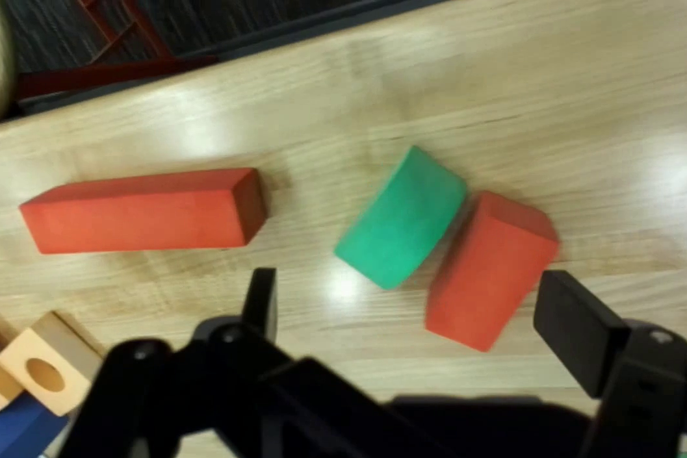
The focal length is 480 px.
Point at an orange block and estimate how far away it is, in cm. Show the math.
Location: (504, 251)
Opposite edges: (455, 340), (527, 205)
Size in pixels = √((527 - 455)² + (340 - 205)²) = 153 px
True size ≈ 8.1 cm
Depth = focal length × true size / size in pixels = 480 × 8.1 / 153 = 25.4 cm
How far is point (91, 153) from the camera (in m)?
0.320
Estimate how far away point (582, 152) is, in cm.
23.8
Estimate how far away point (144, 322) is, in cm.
36.9
